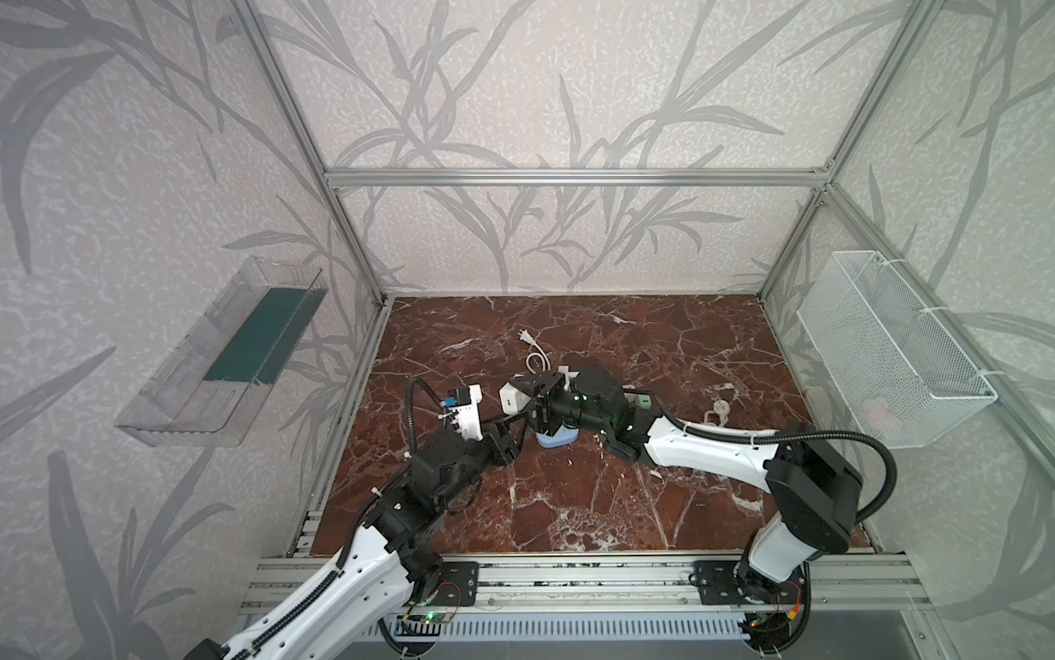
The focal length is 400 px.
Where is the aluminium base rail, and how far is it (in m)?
(516, 583), 0.767 m
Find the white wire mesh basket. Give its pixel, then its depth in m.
(917, 393), 0.615 m
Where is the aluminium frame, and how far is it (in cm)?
(659, 583), 76.8 cm
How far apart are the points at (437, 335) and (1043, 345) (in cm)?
117.3
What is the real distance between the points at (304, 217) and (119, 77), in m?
0.407
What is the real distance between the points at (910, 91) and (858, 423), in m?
0.641
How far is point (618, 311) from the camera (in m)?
1.205
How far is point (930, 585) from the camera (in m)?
0.739
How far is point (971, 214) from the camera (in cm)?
66.6
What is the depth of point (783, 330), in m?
1.203
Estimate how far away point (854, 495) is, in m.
0.475
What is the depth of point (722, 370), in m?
1.067
